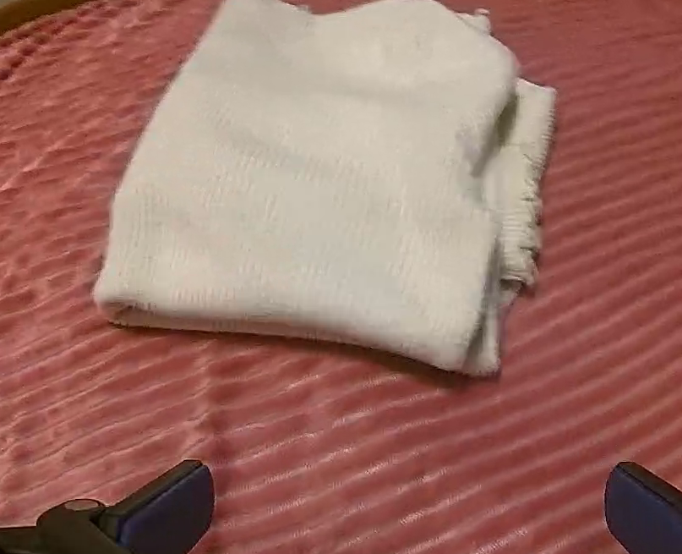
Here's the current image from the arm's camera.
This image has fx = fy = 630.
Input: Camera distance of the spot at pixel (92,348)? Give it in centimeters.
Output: 29
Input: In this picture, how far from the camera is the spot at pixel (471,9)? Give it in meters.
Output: 0.46
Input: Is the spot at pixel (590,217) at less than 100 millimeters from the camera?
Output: nope
